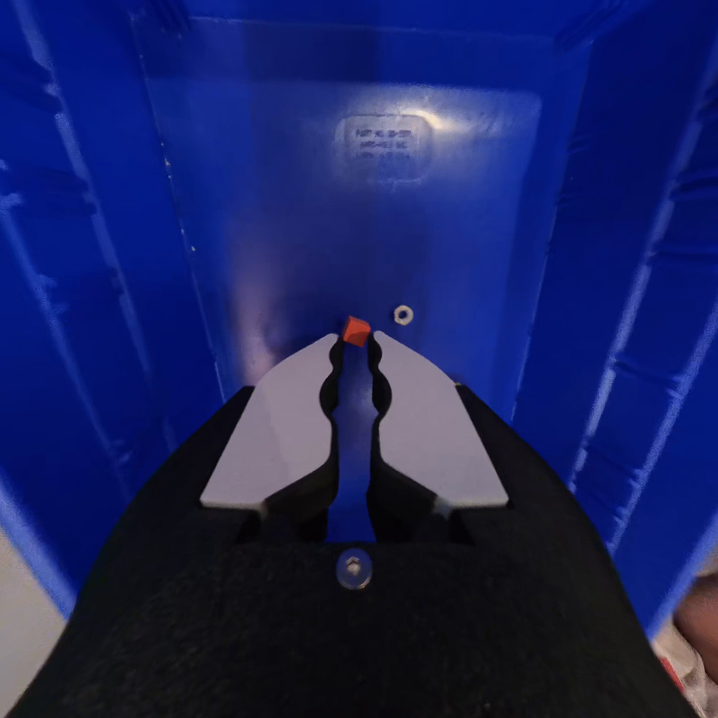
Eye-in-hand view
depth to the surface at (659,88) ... 4.3in.
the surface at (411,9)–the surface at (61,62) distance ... 4.5in.
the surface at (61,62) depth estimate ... 3.0in.
